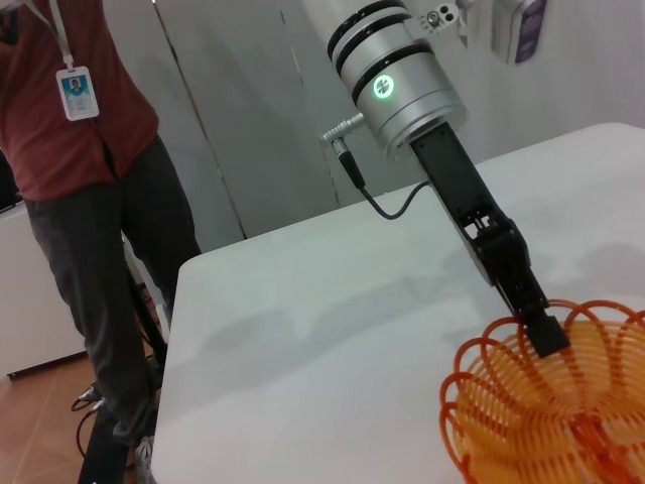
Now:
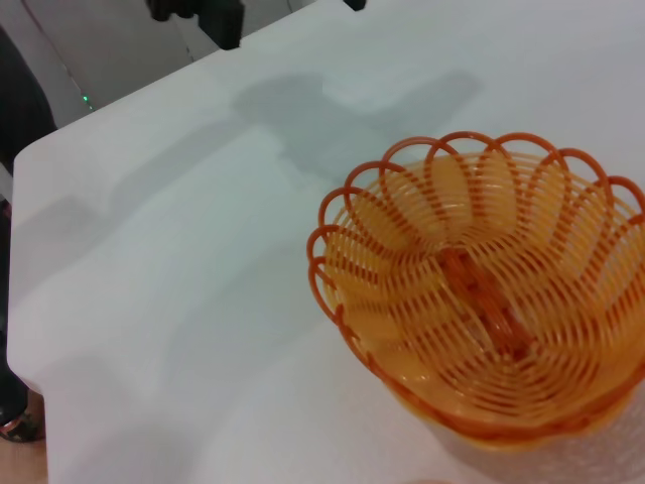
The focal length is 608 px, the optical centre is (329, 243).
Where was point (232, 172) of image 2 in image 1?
[374, 321]
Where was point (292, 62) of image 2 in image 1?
[441, 221]
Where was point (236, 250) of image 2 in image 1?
[371, 403]
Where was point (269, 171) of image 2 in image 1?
[410, 328]
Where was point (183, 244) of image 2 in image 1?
[322, 385]
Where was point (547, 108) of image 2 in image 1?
out of view
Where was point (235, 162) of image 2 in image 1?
[378, 311]
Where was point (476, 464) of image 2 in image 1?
out of view
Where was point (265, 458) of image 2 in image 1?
out of view
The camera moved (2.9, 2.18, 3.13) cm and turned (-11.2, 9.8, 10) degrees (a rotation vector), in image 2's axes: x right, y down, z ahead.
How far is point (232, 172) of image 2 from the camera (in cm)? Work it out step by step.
In image 1: (374, 321)
Lens distortion: small
Corrected for the turn = (374, 321) rotated by (11.2, -9.8, -10) degrees = (272, 202)
Shift in x = 272 - 232 = 40 px
Pixels from centre = 272 - 329 = -57 px
Depth = (focal length * move right - pixels from centre * move ahead) / shift = (608 * 2.9 - (-57) * 3.13) / 40 = (1763.2 - (-178.41)) / 40 = 1941.61 / 40 = 48.5 cm
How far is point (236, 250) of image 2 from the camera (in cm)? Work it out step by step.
In image 1: (371, 403)
Lens distortion: small
Corrected for the turn = (371, 403) rotated by (11.2, -9.8, -10) degrees = (283, 281)
Shift in x = 283 - 236 = 47 px
Pixels from centre = 283 - 329 = -46 px
Depth = (focal length * move right - pixels from centre * move ahead) / shift = (608 * 2.9 - (-46) * 3.13) / 47 = (1763.2 - (-143.98)) / 47 = 1907.18 / 47 = 40.6 cm
